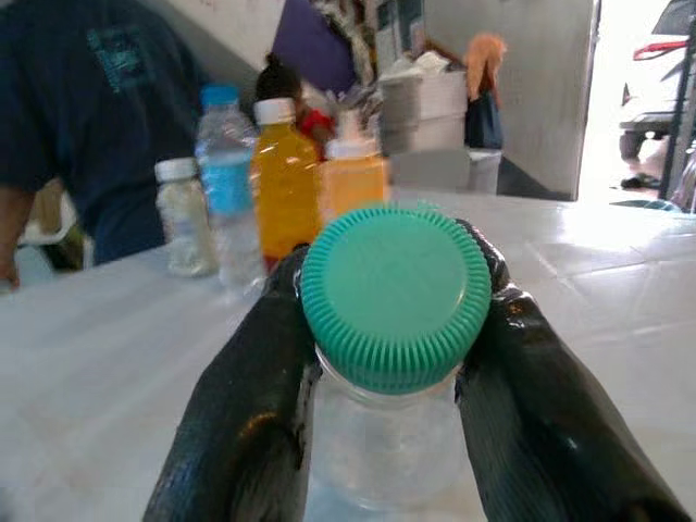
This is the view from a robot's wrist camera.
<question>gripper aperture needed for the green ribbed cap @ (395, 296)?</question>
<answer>roughly 1.2 inches</answer>
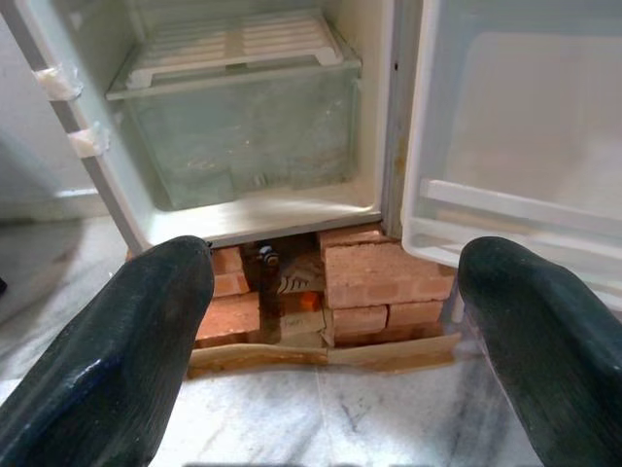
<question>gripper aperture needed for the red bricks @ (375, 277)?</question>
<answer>roughly 4.2 inches</answer>
